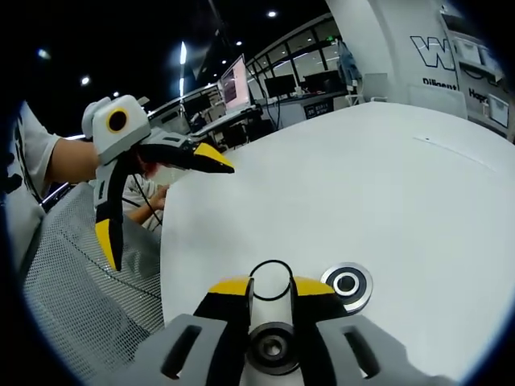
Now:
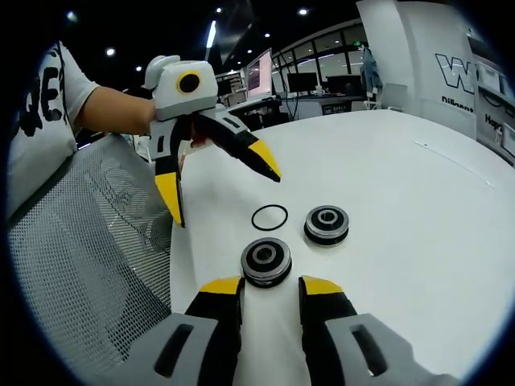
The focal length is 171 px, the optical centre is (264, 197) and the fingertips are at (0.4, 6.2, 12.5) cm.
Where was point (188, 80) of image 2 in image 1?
[116, 118]
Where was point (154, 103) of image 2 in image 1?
[96, 149]
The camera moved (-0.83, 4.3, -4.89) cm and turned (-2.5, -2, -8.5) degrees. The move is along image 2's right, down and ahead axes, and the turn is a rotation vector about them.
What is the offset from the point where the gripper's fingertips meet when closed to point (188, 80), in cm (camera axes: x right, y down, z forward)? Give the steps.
Match in image 1: (116, 118)
Lens distortion: too large to triangulate
Depth ~ 13.4 cm
Right of the camera ~ -8.0 cm
Down from the camera ~ -12.3 cm
Offset = (right, down, depth) - fingertips = (-8.0, -12.3, 13.4) - (0.4, 6.2, 12.5) = (-8.4, -18.5, 0.9) cm
Between the fingers? no
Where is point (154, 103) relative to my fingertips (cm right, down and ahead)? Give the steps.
Match in image 1: (96, 149)
Lens distortion: too large to triangulate
Depth ~ 13.7 cm
Right of the camera ~ -12.1 cm
Down from the camera ~ -10.4 cm
Offset = (right, down, depth) - fingertips = (-12.1, -10.4, 13.7) - (0.4, 6.2, 12.5) = (-12.5, -16.6, 1.2) cm
Between the fingers? no
